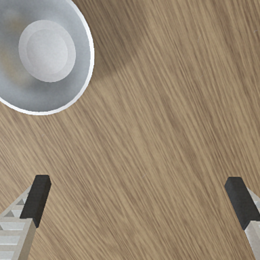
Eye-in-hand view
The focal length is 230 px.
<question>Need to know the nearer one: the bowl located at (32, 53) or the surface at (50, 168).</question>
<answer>the bowl located at (32, 53)</answer>
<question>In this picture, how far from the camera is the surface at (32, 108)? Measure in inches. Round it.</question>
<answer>9 inches</answer>
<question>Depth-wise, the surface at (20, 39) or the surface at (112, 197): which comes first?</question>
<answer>the surface at (20, 39)</answer>
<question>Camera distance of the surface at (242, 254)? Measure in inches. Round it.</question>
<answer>12 inches</answer>
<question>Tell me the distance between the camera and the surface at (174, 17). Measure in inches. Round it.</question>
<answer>9 inches</answer>
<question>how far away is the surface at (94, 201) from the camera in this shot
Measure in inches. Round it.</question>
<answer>12 inches</answer>
